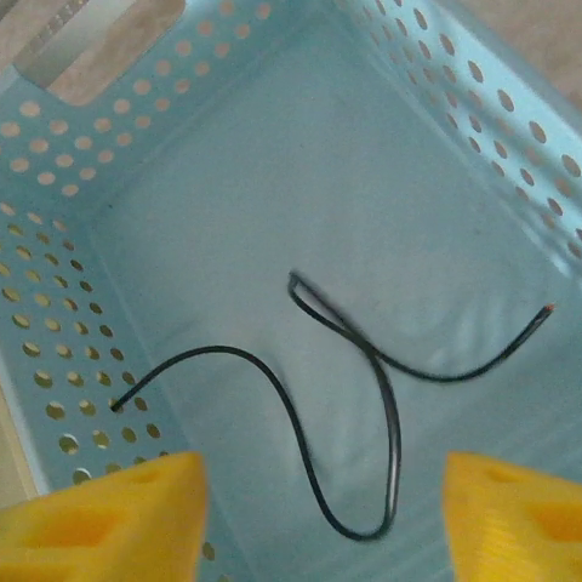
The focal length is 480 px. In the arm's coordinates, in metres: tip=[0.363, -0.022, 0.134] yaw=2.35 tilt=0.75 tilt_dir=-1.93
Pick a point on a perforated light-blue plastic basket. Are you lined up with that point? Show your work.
Perforated light-blue plastic basket: at (367, 146)
Going straight down, the gripper lands at: (425, 434)
Error right in the picture ≈ -0.020 m
Error up in the picture ≈ 0.136 m
Picture right, in the arm's axes = (cos(yaw), sin(yaw)) = (cos(2.35), sin(2.35)) = (-0.703, 0.711)
Picture up, in the arm's axes = (-sin(yaw), cos(yaw)) = (-0.711, -0.703)
Move = error right · picture right + error up · picture up = -0.020 · (-0.703, 0.711) + 0.136 · (-0.711, -0.703) = (-0.083, -0.110) m
Goal = tip + move = (0.363, -0.022) + (-0.083, -0.110) = (0.280, -0.132) m
Length of the move = √((-0.083)² + (-0.110)²) = 0.138 m
Lined up (within 0.02 m)? 0.138 ≥ 0.02, so no
